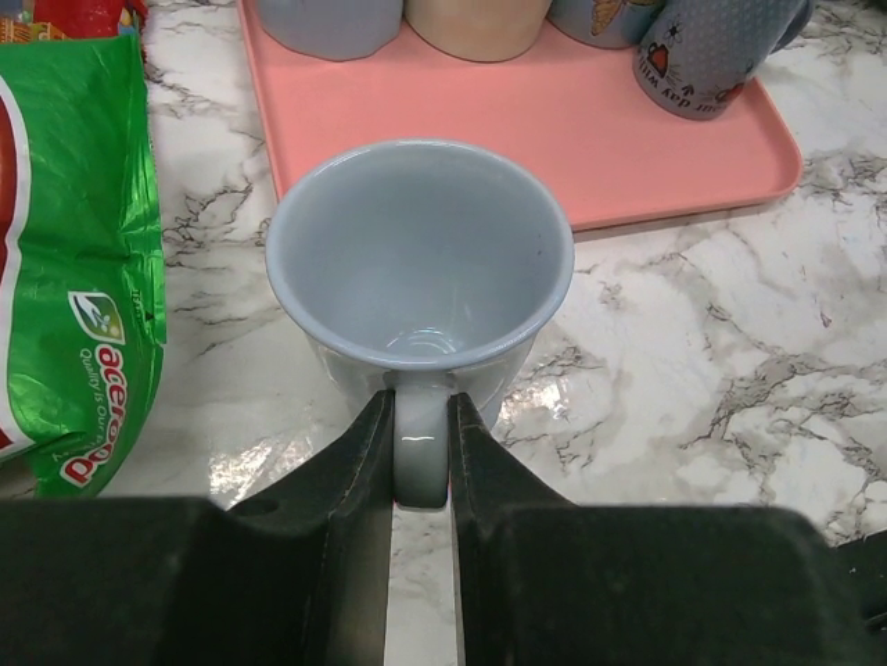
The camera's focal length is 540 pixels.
> how far do the fingers have to go forward to get to the pink plastic tray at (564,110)
(Unit: mm)
225
> What's the sideways correction so the jaws line up with the pink plastic tray? (Unit: mm) Positive means right.
75
> Project the fingertip-to-upended mug at (322,28) vector onto the approach axis: how long is it? (Unit: mm)
218
